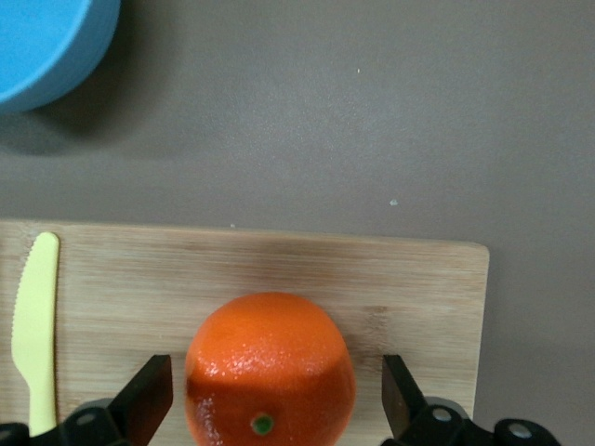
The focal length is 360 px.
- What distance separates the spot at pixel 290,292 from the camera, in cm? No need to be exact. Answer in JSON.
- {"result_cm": 19}
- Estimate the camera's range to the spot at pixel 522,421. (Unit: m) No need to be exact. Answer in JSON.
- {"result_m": 0.10}
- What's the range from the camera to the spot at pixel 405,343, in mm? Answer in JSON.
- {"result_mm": 190}
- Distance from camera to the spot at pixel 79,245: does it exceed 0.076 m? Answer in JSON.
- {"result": true}
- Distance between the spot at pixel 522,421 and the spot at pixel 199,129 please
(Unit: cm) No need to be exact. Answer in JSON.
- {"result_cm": 18}
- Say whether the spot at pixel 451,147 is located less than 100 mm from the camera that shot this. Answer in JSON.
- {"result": false}
